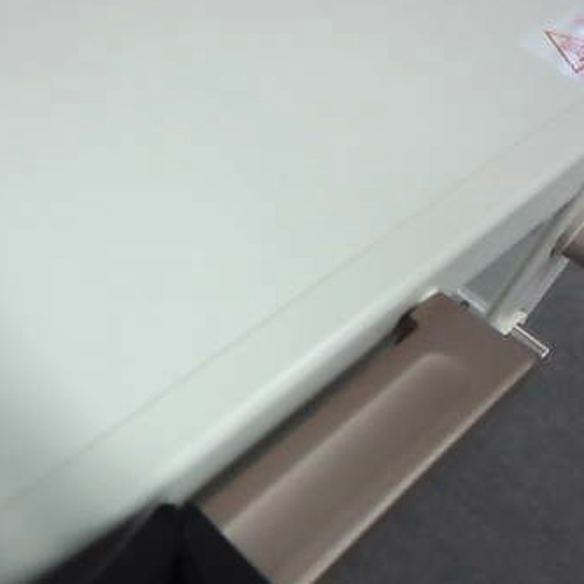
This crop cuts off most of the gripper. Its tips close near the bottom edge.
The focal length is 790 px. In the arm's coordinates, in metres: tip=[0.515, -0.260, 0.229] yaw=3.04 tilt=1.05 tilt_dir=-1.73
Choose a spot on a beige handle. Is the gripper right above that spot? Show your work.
Beige handle: at (383, 442)
Spot straight below the gripper: (183, 562)
Offset right in the picture ≈ 0.041 m
Offset up in the picture ≈ 0.032 m
Picture right, in the arm's axes = (cos(yaw), sin(yaw)) = (cos(3.04), sin(3.04)) = (-0.995, 0.101)
Picture up, in the arm's axes = (-sin(yaw), cos(yaw)) = (-0.101, -0.995)
Move = offset right × picture right + offset up × picture up = 0.041 × (-0.995, 0.101) + 0.032 × (-0.101, -0.995) = (-0.044, -0.028) m
New position = tip + move = (0.515, -0.260) + (-0.044, -0.028) = (0.471, -0.288) m
Distance to move = √((-0.044)² + (-0.028)²) = 0.052 m
Lined up (within 0.02 m)? 0.052 ≥ 0.02, so no
